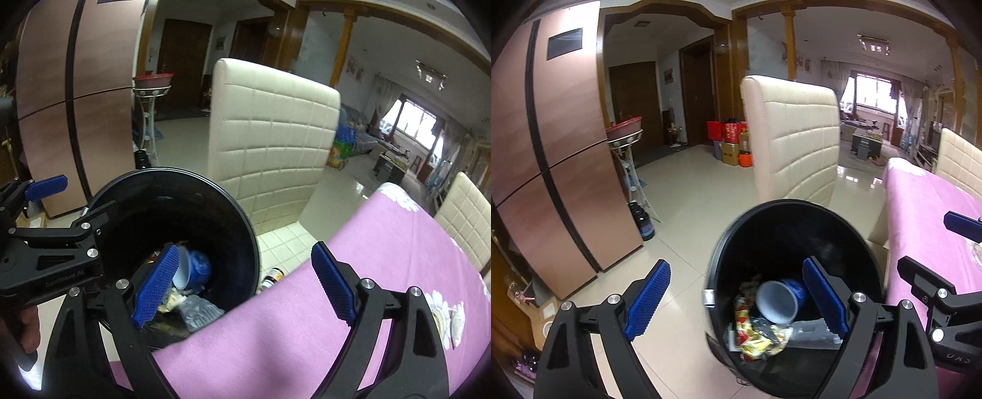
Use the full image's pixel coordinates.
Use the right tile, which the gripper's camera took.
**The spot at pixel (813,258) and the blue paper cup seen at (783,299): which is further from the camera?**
The blue paper cup seen at (783,299).

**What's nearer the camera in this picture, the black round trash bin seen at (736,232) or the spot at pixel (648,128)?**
The black round trash bin seen at (736,232).

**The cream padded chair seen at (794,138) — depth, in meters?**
0.364 m.

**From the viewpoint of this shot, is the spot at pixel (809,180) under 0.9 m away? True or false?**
True.

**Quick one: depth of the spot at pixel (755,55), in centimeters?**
204.9 cm.

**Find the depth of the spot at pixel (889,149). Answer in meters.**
3.189 m.

